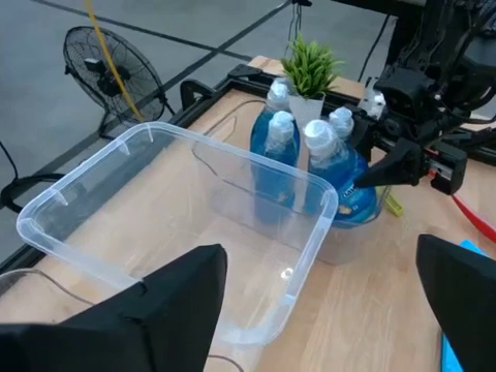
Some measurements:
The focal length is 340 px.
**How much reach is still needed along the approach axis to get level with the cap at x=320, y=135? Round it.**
11 in

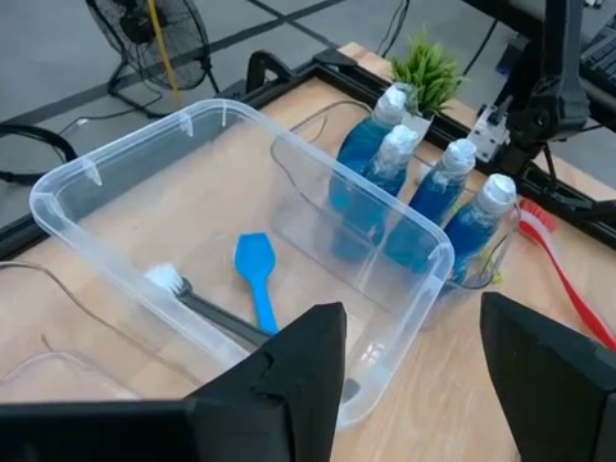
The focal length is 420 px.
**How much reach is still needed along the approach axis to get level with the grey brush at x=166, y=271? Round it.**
10 in

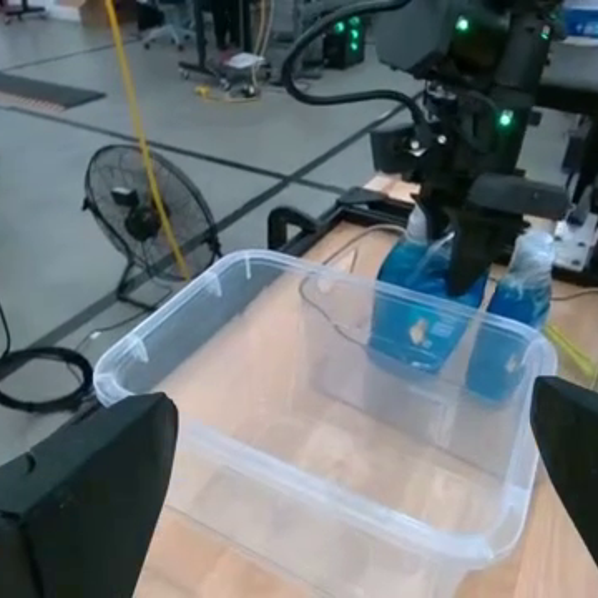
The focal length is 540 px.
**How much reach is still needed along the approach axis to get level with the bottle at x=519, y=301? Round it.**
13 in

